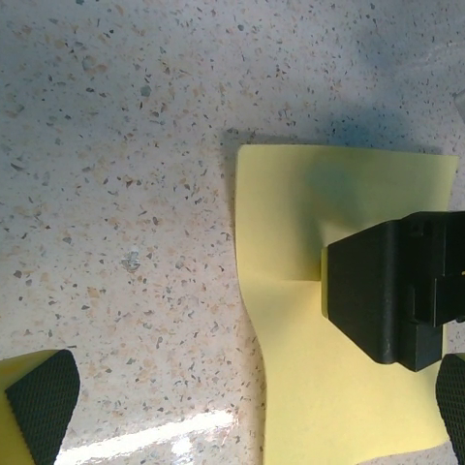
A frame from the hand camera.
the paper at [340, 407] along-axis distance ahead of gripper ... 9 centimeters
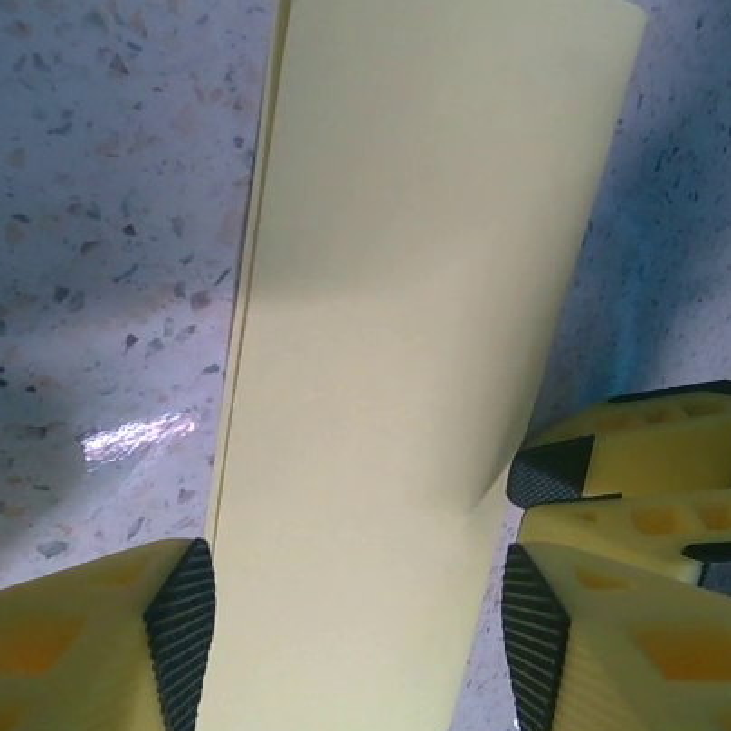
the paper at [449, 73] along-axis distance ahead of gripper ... 6 centimeters
